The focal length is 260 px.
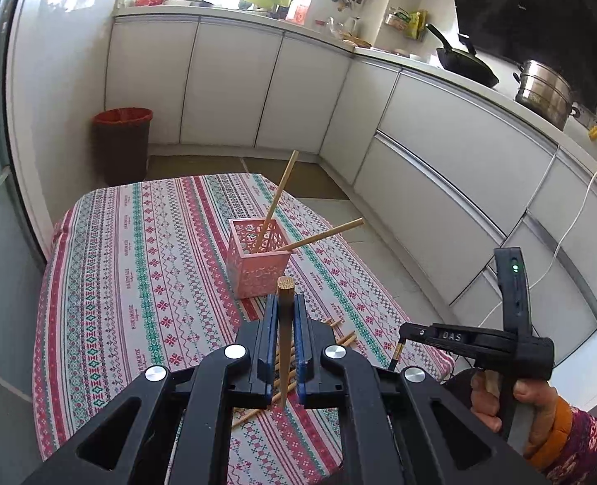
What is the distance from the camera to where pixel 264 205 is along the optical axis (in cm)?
58.5

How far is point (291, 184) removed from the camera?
1.264 metres

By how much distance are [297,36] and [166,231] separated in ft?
3.653

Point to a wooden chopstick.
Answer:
(285, 342)

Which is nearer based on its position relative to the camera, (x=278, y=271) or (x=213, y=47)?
(x=278, y=271)

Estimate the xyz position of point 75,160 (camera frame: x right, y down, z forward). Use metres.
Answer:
(-0.769, -0.283, 0.597)

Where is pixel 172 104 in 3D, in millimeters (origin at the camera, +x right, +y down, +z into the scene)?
(-580, -639, 955)

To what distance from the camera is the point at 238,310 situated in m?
0.362

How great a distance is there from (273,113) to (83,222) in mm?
1080

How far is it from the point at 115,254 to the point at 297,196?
0.916m

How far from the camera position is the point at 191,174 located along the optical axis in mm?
1074

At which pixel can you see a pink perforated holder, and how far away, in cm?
[257,259], 32.3 cm

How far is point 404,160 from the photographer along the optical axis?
924 millimetres

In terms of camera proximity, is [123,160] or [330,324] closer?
[330,324]

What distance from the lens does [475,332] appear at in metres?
0.154

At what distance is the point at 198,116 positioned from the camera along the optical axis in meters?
1.053

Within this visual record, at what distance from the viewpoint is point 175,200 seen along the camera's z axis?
1.629 ft

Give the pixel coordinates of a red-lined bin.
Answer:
(122,143)

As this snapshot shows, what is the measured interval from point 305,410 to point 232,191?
47.7cm

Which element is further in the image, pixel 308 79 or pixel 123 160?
pixel 308 79
